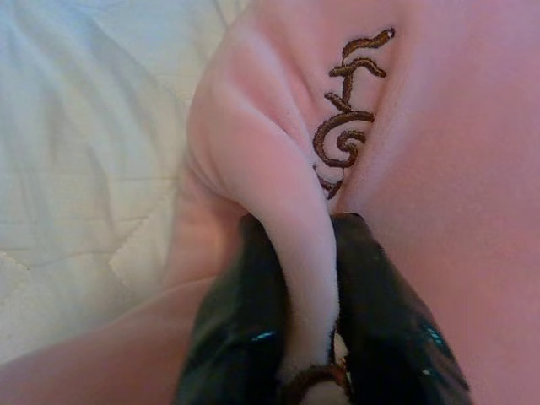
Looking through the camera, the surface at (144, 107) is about 0.140 metres away.
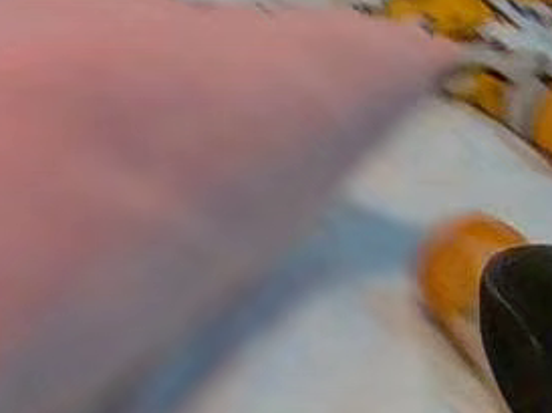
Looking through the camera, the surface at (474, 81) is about 0.670 metres away.
